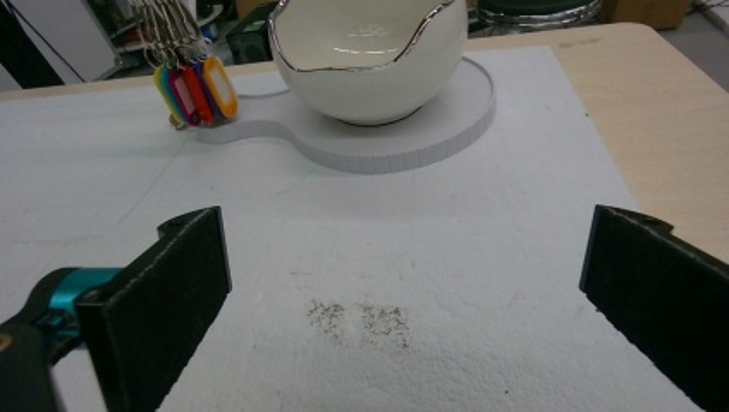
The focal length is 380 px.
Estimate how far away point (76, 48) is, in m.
1.936
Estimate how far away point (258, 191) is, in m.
0.261
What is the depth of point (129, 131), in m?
0.364
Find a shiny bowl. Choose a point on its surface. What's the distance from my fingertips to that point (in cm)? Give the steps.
Where the fingertips would meet: pixel (393, 227), depth ≈ 11.2 cm
Shiny bowl: pixel (368, 54), depth ≈ 29.4 cm
Forward = object depth - fingertip depth = 29.4 - 11.2 = 18.2 cm
Right of the fingertips ≈ -0.5 cm
Down from the fingertips ≈ -12.6 cm
Total distance = √(forward² + right² + down²) = √(18.2² + (-0.5)² + (-12.6)²) = 22.1 cm
